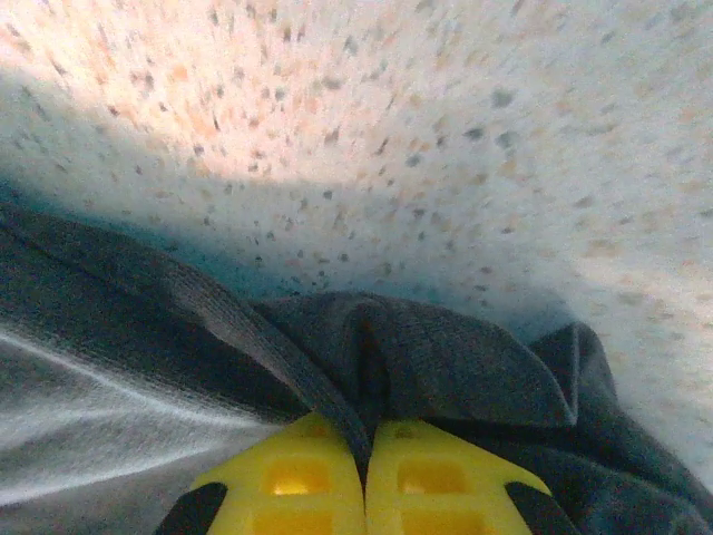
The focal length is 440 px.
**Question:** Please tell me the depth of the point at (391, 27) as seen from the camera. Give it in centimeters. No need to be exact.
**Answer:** 9 centimeters

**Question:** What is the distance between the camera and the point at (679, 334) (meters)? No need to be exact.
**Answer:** 0.10 meters

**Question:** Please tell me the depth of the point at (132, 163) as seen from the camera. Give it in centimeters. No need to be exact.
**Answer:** 11 centimeters

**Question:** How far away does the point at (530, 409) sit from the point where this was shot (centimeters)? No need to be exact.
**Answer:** 9 centimeters

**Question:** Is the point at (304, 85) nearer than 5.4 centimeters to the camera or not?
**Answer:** no

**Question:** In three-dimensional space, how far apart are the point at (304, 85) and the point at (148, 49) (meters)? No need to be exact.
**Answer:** 0.04 meters

